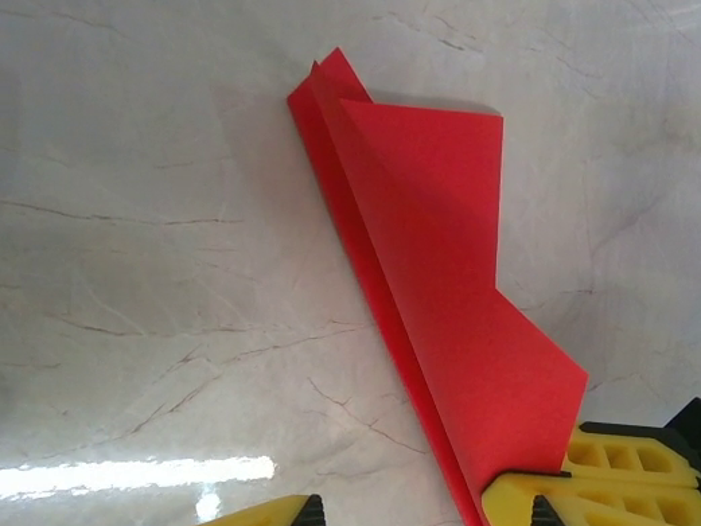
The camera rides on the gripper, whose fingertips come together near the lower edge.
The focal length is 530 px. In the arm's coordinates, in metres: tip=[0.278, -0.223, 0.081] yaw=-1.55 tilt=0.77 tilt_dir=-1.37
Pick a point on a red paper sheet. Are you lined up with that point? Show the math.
Red paper sheet: pixel (408, 175)
Spot straight below the gripper: (254, 400)
Gap right in the picture ≈ 0.049 m
Gap up in the picture ≈ 0.054 m
Picture right, in the arm's axes = (cos(yaw), sin(yaw)) = (cos(-1.55), sin(-1.55)) = (0.021, -1.000)
Picture up, in the arm's axes = (-sin(yaw), cos(yaw)) = (1.000, 0.021)
Move = gap right * picture right + gap up * picture up = 0.049 * (0.021, -1.000) + 0.054 * (1.000, 0.021) = (0.055, -0.048) m
Target = tip + move = (0.278, -0.223) + (0.055, -0.048) = (0.333, -0.271) m
Distance to move = sqrt(0.055^2 + (-0.048)^2) = 0.073 m
Lined up (within 0.02 m)? 0.073 >= 0.02, so no
